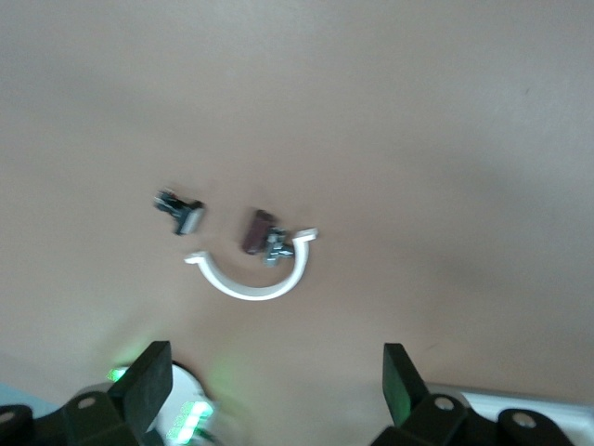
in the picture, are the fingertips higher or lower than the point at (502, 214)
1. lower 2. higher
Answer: 1
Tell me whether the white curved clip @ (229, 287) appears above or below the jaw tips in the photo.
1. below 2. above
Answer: 2
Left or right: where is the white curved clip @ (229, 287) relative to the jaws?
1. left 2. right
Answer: 1
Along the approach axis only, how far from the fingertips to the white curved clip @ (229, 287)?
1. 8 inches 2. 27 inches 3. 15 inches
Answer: 3
